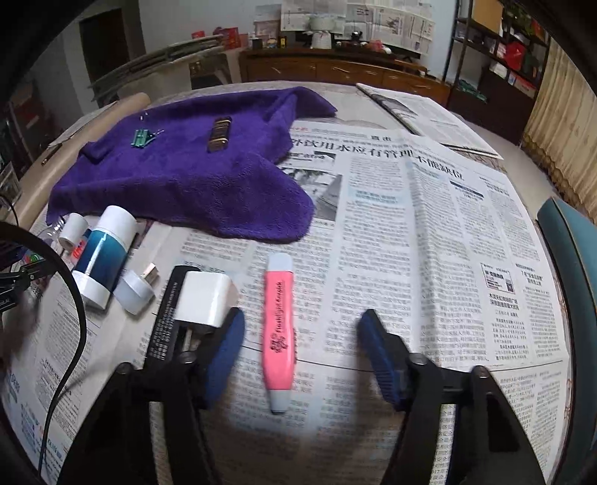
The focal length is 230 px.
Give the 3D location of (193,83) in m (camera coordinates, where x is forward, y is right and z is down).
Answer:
(1.548, -1.035, -1.622)

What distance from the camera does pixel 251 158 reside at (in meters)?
0.14

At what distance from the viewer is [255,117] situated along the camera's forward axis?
0.860 ft

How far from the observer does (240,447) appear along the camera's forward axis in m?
0.08

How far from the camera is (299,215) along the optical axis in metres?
0.16

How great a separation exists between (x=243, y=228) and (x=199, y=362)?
3.93 inches

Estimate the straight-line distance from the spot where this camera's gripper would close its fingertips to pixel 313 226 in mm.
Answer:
66

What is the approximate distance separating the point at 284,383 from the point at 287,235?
0.304 feet

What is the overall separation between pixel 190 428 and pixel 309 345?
0.08m

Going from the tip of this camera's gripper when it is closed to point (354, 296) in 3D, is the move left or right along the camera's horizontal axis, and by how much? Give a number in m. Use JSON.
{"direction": "right", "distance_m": 0.029}

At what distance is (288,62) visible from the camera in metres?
1.43

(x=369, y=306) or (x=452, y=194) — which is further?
(x=452, y=194)

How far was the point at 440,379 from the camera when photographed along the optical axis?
0.06m

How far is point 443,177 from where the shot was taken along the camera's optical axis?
200 mm

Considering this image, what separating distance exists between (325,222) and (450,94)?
2238 millimetres

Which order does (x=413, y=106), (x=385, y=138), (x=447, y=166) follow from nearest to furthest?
(x=447, y=166)
(x=385, y=138)
(x=413, y=106)

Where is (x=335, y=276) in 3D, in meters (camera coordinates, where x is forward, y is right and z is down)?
(0.141, 0.021, 0.013)

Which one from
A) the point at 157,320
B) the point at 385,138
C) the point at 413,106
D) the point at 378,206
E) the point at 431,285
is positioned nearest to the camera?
the point at 157,320

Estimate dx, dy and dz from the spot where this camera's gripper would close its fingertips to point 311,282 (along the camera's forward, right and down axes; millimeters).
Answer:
(9, 4, -20)

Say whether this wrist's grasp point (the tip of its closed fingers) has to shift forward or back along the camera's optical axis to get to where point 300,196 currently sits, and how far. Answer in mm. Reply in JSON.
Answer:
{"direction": "forward", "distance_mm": 28}

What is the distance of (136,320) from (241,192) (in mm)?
112

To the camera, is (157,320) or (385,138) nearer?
(157,320)

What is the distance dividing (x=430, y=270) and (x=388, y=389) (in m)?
0.10

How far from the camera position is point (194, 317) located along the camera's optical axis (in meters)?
0.10

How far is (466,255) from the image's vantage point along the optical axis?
14.6 cm

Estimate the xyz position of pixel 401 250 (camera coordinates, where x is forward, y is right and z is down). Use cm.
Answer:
(15.1, 6.9, -0.3)

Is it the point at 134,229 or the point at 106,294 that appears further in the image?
the point at 134,229
